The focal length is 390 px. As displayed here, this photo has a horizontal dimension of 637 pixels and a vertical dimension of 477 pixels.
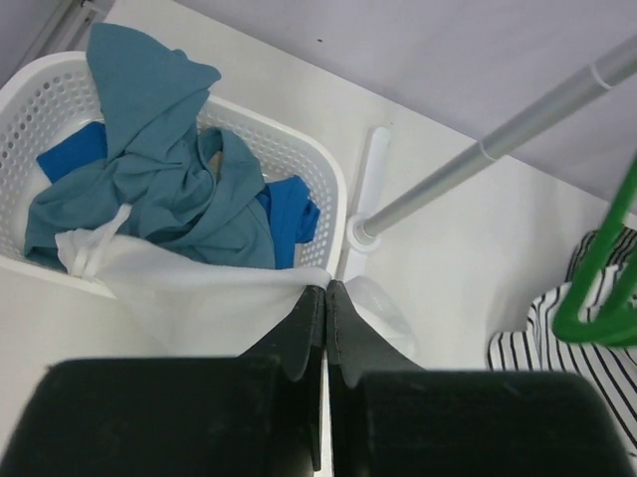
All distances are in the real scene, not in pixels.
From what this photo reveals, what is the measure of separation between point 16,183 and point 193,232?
0.616ft

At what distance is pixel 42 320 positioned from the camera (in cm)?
39.0

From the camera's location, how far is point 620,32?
49.8 centimetres

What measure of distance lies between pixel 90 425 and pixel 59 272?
14.44 inches

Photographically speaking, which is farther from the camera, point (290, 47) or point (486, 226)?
point (486, 226)

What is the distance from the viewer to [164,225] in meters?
0.394

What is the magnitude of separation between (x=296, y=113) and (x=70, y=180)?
31.3 cm

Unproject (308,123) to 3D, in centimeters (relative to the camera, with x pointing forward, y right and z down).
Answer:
(58.6, -2.3, -17.4)

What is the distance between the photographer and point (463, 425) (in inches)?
1.19

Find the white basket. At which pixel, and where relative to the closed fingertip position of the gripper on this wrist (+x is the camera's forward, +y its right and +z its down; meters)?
[327,180], offset (0.330, 0.004, -0.092)

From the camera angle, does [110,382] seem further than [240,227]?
No

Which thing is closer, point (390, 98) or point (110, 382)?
point (110, 382)

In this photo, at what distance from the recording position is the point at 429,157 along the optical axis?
0.654 meters

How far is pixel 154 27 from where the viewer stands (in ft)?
1.774

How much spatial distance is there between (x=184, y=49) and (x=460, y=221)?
0.493 meters

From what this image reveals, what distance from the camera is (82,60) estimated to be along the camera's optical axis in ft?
1.308

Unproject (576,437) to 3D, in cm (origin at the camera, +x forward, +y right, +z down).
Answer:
(2.9, 1.9, 1.5)

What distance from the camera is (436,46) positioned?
565 millimetres
